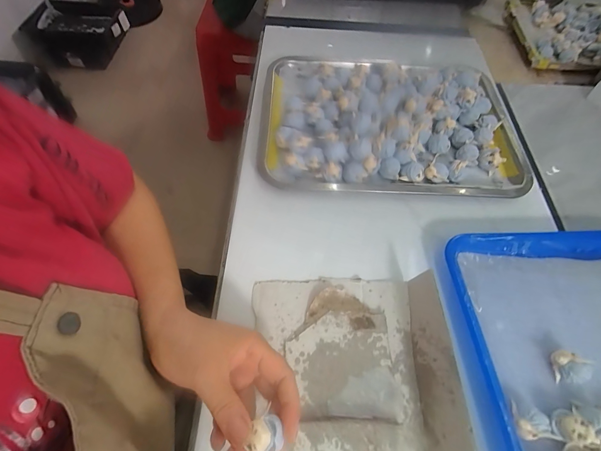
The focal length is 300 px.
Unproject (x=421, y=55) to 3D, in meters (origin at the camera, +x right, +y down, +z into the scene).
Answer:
(0.235, -0.329, 0.575)

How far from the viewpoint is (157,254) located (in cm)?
30.1

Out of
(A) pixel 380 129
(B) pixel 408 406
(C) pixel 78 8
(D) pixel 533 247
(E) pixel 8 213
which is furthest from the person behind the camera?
(C) pixel 78 8

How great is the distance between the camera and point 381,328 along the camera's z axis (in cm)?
29.8

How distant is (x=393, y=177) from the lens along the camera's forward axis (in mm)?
383

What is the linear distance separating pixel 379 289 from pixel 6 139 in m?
0.32

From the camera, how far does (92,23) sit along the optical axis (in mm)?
1639

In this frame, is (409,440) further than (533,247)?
No

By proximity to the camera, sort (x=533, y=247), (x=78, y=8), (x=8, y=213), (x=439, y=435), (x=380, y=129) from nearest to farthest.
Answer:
1. (x=8, y=213)
2. (x=439, y=435)
3. (x=533, y=247)
4. (x=380, y=129)
5. (x=78, y=8)

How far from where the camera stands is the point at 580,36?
0.56m

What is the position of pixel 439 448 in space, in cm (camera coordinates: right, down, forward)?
(11.3, 18.0, 24.0)

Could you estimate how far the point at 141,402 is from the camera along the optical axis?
0.21 m

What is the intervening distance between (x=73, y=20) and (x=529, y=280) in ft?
7.59

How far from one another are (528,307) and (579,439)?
11.2cm

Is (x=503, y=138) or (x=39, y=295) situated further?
(x=503, y=138)

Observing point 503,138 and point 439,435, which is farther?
point 503,138

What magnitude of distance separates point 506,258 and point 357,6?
0.62 m

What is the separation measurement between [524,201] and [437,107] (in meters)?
0.17

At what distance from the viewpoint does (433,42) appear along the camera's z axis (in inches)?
22.45

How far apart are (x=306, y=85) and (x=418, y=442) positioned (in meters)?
0.45

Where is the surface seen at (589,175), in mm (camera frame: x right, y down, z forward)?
(415, -72, 426)

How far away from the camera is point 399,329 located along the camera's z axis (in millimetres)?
300

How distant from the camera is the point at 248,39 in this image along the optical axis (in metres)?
1.06
